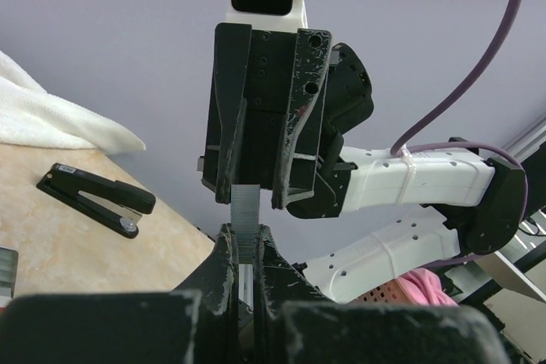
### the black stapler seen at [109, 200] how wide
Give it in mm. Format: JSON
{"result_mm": 57}

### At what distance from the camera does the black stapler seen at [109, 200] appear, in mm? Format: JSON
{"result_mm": 483}

